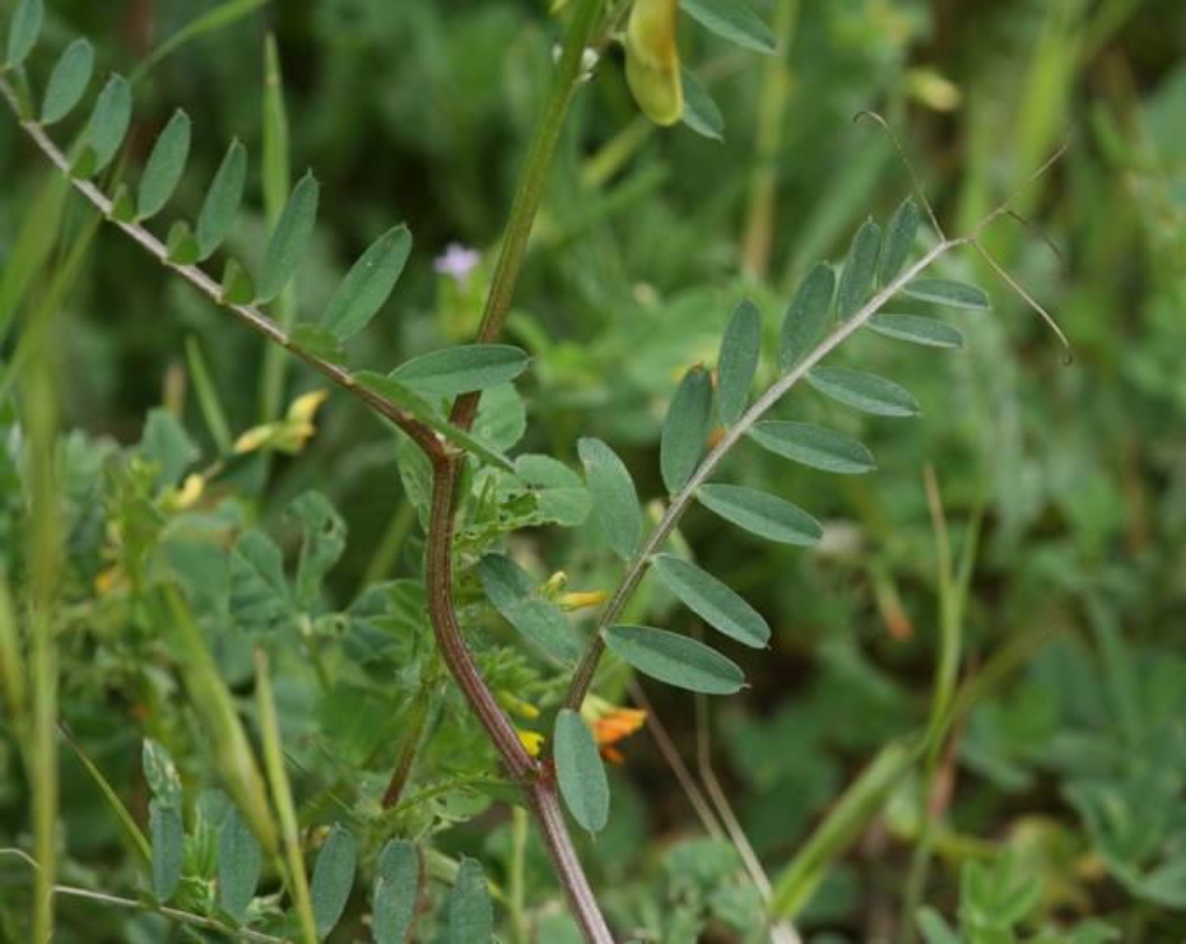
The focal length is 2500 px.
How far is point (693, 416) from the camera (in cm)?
28.1
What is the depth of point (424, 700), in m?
0.280
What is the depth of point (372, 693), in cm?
30.7
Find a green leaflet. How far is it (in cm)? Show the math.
Location: (461, 369)
Edges: (391, 377), (529, 360)
Apparent span = sqrt((529 - 391)^2 + (377 - 360)^2) = 139 px
True span ≈ 1.5 cm
Distance = focal length * true span / apparent span = 2500 * 1.5 / 139 = 27.0 cm
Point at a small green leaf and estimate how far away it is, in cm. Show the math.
Location: (675, 660)
Edges: (604, 634), (743, 683)
Apparent span = sqrt((743 - 604)^2 + (683 - 634)^2) = 147 px
True span ≈ 1.6 cm
Distance = focal length * true span / apparent span = 2500 * 1.6 / 147 = 27.2 cm
